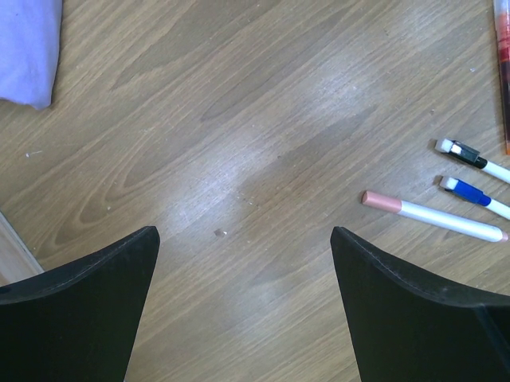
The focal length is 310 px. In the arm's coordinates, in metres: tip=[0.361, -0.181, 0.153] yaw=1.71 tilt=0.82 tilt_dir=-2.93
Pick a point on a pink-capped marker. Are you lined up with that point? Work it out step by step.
Pink-capped marker: pixel (482, 231)
Where the gripper would land if it went straight down: (262, 207)
Gap right in the image ≈ 0.187 m
Gap up in the image ≈ -0.019 m
Image right, in the arm's axes = (cos(yaw), sin(yaw)) = (cos(1.71), sin(1.71)) = (-0.139, 0.990)
Image up, in the arm's axes = (-sin(yaw), cos(yaw)) = (-0.990, -0.139)
Move = gap right * image right + gap up * image up = 0.187 * (-0.139, 0.990) + (-0.019) * (-0.990, -0.139) = (-0.007, 0.188) m
Goal = tip + move = (0.361, -0.181) + (-0.007, 0.188) = (0.354, 0.007) m
Distance to move = sqrt((-0.007)^2 + 0.188^2) = 0.188 m
Lined up (within 0.02 m)? 0.188 >= 0.02, so no
